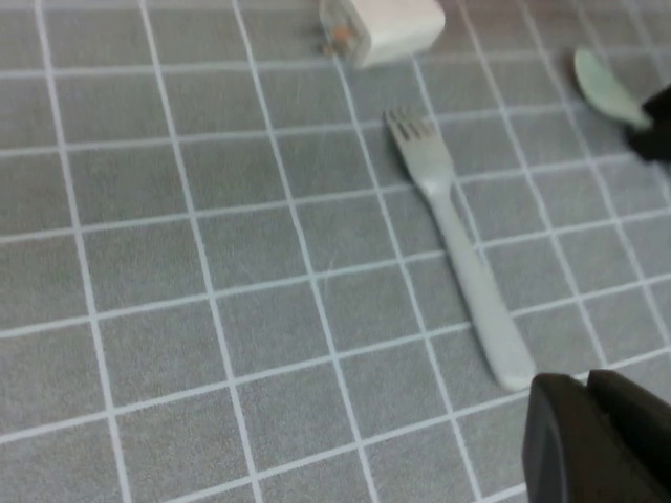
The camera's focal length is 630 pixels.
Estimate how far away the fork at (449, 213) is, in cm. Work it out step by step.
Physical size ≈ 16.4 cm
Endpoints: (405, 109), (524, 388)
Size in pixels = √((524 − 405)² + (388 − 109)²) = 303 px
Distance from the camera = focal length × physical size / size in pixels = 630 × 16.4 / 303 = 34.1 cm
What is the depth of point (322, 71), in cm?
35.1
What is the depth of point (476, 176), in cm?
35.8
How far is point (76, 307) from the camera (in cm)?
26.4
